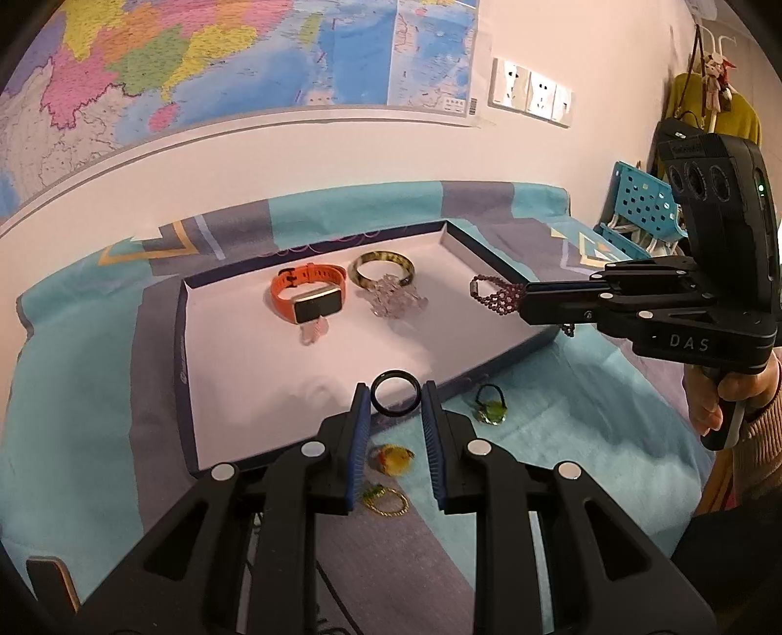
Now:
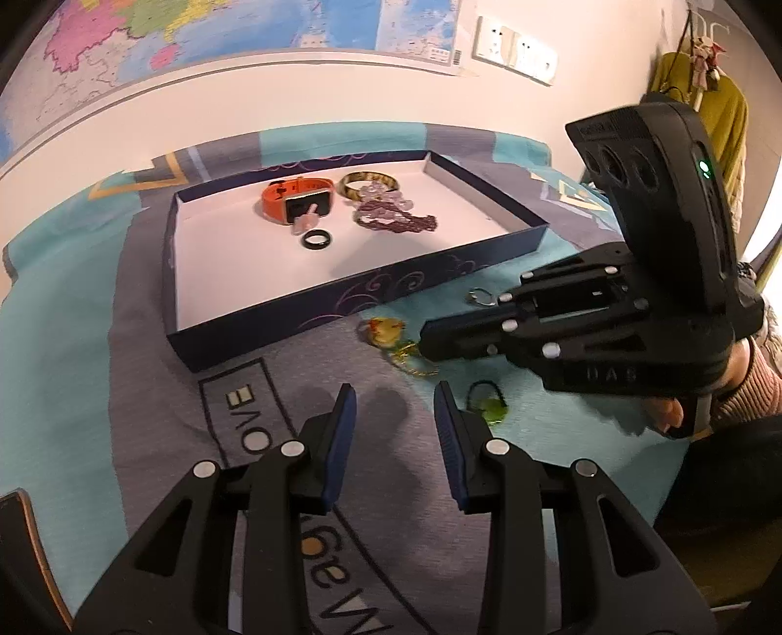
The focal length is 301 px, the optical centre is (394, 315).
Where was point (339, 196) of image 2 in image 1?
[351, 283]
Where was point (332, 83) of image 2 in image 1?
[342, 144]
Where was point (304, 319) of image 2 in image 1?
hidden
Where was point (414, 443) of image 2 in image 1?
[416, 564]
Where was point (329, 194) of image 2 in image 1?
[340, 292]
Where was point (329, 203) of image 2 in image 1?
[341, 300]
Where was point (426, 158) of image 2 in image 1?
[443, 229]
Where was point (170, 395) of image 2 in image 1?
hidden
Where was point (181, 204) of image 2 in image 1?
[190, 291]
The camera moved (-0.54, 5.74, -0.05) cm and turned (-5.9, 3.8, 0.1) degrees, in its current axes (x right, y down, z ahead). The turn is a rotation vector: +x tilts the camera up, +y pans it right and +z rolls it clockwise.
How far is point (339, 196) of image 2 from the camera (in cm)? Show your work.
Match in image 1: (351, 283)
Lens distortion: too large to triangulate
Depth by eye: about 27.5 cm
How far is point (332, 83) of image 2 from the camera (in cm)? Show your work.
Match in image 1: (342, 144)
Lens distortion: too large to triangulate
Depth by eye: about 30.5 cm
